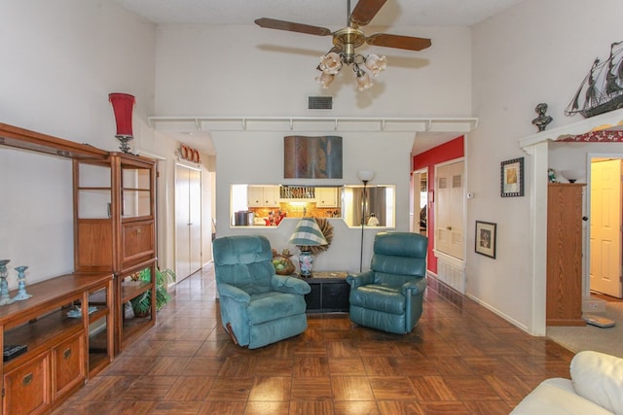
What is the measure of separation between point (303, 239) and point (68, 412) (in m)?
2.48

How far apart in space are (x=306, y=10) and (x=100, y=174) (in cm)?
315

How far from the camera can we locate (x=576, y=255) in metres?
3.56

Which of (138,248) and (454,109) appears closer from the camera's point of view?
(138,248)

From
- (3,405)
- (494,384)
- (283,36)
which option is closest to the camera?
(3,405)

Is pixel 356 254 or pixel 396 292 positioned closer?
pixel 396 292

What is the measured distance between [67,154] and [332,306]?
323cm

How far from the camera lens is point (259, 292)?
3.45 metres

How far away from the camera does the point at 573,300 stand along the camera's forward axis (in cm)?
357

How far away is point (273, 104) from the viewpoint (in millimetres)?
4438

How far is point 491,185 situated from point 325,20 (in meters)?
3.15

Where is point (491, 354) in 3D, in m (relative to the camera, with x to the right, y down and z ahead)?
(1.68, 1.38, 2.89)

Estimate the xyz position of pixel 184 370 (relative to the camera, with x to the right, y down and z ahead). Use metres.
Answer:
(-1.08, 1.39, 2.62)

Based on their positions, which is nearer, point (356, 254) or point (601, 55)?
point (601, 55)

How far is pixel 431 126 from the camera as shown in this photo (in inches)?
176

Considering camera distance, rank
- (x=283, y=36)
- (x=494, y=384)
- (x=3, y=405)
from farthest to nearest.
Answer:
(x=283, y=36)
(x=494, y=384)
(x=3, y=405)

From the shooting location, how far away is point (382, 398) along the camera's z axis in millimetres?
2236

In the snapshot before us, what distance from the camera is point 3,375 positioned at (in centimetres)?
176

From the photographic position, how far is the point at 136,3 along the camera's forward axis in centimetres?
373

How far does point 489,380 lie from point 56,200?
155 inches

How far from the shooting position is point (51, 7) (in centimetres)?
265

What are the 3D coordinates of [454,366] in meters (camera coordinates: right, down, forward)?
(1.23, 1.38, 2.67)

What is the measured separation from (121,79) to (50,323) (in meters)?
2.73
